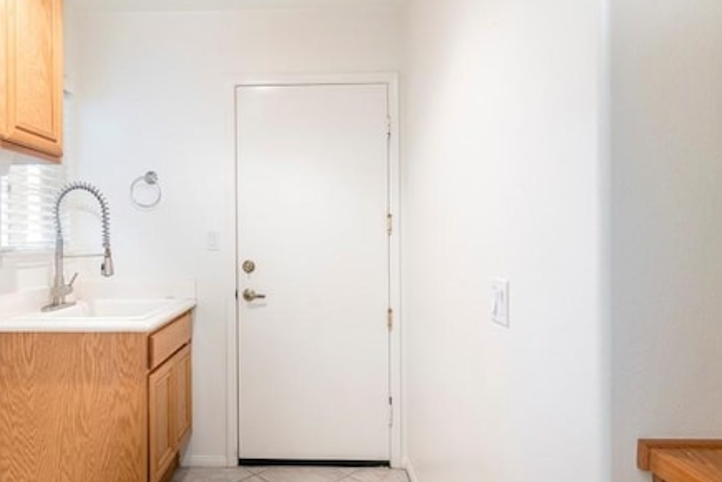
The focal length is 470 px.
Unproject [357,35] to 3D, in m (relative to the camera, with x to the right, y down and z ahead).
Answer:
(-0.04, -1.11, 2.67)

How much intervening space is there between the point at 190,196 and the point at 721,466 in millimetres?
2385

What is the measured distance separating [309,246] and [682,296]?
1919mm

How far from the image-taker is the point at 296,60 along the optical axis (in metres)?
2.63

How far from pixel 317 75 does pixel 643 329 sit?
2.20m

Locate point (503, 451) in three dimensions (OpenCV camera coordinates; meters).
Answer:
(0.35, 0.53, 1.20)

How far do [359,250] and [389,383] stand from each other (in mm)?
753

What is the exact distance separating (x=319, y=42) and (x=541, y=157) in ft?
6.42

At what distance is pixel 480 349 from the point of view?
1372mm

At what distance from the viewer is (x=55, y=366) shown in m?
1.68

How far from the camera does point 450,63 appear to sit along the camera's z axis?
1.72m

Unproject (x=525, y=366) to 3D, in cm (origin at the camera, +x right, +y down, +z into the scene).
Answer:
(36, 28, 108)

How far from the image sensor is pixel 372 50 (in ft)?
8.79

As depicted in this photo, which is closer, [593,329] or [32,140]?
[593,329]

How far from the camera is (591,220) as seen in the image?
842 millimetres

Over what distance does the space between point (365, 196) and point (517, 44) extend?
1.50 metres

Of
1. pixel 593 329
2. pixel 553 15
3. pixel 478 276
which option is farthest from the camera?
pixel 478 276

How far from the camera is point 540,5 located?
1.05m

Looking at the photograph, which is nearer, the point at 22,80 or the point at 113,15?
the point at 22,80

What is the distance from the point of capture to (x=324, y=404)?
254 cm

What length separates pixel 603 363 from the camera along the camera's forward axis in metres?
0.81

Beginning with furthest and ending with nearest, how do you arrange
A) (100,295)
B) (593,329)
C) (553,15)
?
(100,295) > (553,15) > (593,329)

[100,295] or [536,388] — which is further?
[100,295]
